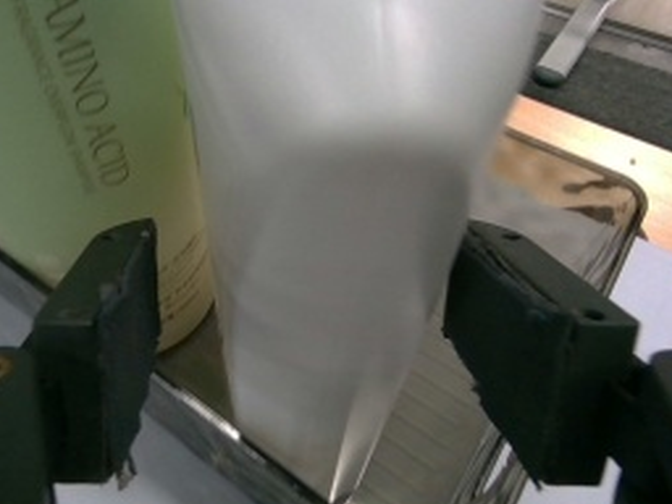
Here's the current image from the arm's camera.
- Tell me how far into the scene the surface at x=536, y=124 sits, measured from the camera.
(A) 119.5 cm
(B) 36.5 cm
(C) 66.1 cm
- (B)
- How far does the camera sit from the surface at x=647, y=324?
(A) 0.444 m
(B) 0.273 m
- (B)
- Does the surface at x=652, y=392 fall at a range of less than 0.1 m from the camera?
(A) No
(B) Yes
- (B)
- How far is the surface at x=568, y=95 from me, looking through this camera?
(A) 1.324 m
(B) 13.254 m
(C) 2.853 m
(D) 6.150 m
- (A)
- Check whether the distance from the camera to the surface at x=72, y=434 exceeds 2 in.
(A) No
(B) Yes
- (B)
